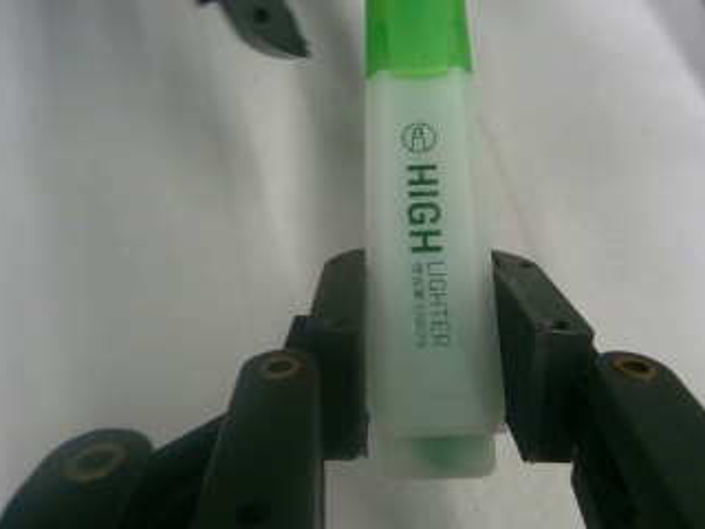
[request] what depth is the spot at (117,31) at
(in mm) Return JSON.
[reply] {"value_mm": 180}
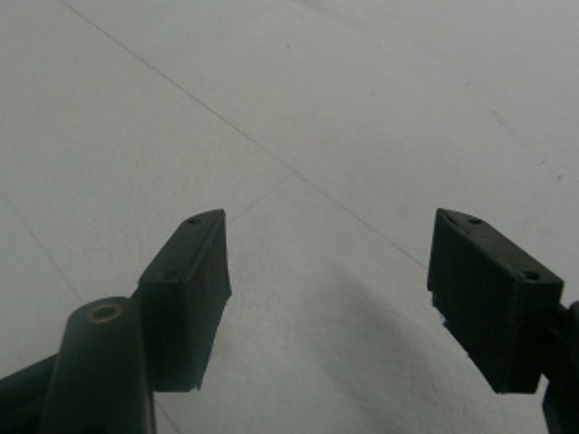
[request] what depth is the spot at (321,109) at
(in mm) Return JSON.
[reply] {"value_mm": 187}
